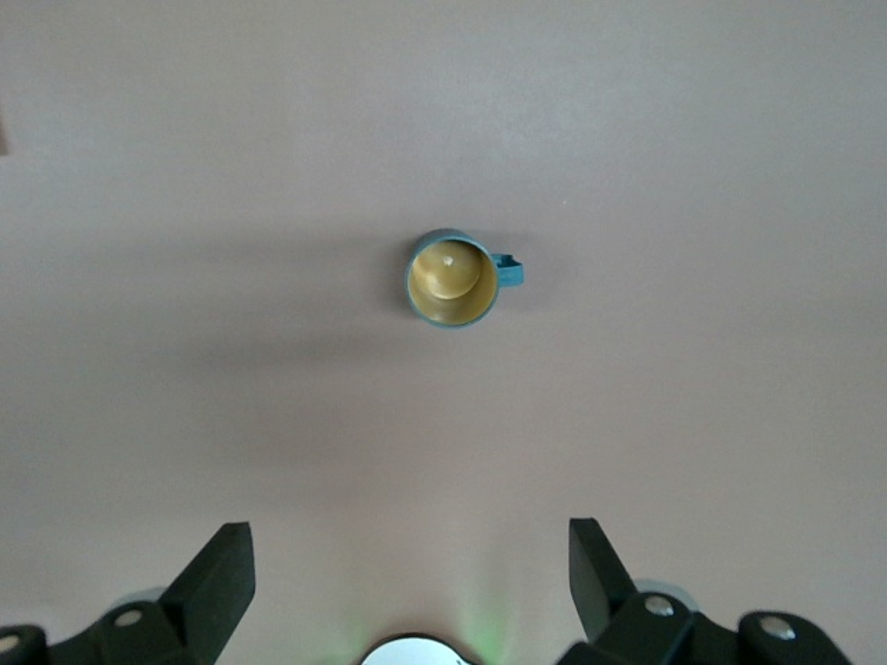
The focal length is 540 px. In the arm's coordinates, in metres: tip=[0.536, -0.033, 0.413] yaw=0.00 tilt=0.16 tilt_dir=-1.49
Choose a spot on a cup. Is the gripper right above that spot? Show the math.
Cup: at (453, 280)
Going straight down, the gripper lands at: (426, 286)
Offset right in the picture: about 0.028 m
Offset up in the picture: about 0.005 m
Picture right, in the arm's axes = (cos(yaw), sin(yaw)) = (cos(0.00), sin(0.00)) = (1.000, 0.000)
Picture up, in the arm's axes = (-sin(yaw), cos(yaw)) = (0.000, 1.000)
Move = offset right * picture right + offset up * picture up = 0.028 * (1.000, 0.000) + 0.005 * (0.000, 1.000) = (0.028, 0.005) m
Goal = tip + move = (0.536, -0.033) + (0.028, 0.005) = (0.564, -0.028) m
Distance to move = sqrt(0.028^2 + 0.005^2) = 0.028 m
Lined up (within 0.02 m)? 0.028 >= 0.02, so no
